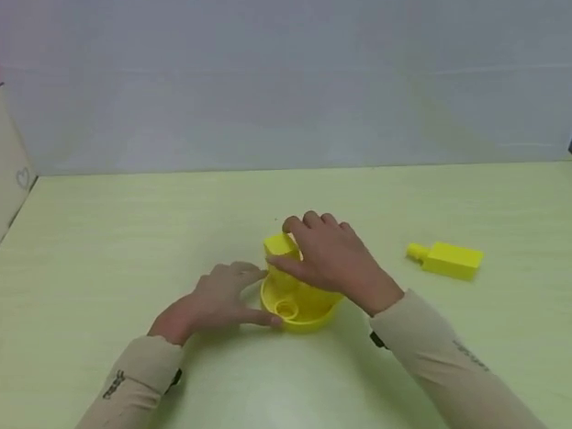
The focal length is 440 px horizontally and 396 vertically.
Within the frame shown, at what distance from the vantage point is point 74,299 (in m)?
0.62

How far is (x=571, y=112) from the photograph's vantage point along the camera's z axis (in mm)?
785

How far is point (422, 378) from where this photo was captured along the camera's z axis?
43.4 centimetres

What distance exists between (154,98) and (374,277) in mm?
484

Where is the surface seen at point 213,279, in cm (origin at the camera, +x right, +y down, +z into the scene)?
(-9.7, 9.3, 57.9)

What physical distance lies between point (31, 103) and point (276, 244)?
1.689 ft

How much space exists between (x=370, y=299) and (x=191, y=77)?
0.47m

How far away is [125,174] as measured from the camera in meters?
0.83

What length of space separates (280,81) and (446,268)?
395 mm

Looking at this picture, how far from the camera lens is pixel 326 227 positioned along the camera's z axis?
550 mm

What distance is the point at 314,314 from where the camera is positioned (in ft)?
1.91

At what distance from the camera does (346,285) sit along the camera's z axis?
0.48 m

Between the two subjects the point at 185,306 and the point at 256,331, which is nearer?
the point at 185,306

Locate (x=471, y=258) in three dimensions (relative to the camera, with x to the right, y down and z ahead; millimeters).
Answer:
(244, 62, 642)

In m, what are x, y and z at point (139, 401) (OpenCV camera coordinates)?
(-0.142, 0.198, 0.424)

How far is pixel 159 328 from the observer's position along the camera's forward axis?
49.1 centimetres

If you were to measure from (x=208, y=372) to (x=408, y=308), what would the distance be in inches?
9.79

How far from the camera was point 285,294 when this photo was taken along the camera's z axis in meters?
0.61

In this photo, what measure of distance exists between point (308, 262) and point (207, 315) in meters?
0.14
